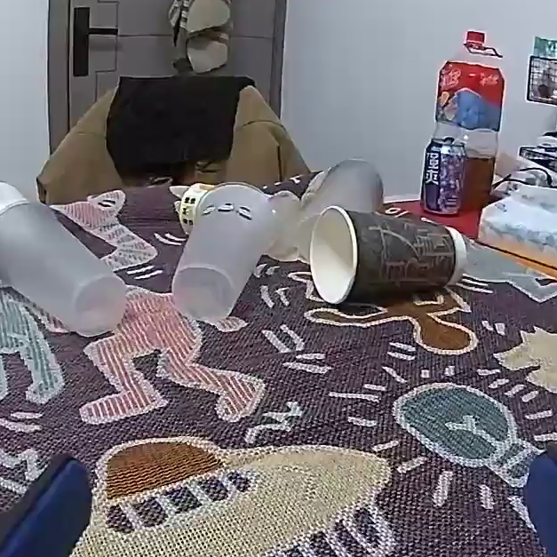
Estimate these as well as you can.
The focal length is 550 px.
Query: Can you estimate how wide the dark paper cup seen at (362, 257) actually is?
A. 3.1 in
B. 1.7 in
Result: A
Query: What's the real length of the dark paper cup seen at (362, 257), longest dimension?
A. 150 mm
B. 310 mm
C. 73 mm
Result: A
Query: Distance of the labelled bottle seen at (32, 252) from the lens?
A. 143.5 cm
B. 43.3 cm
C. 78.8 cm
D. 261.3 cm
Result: B
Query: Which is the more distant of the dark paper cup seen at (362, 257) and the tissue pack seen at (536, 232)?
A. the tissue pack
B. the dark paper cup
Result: A
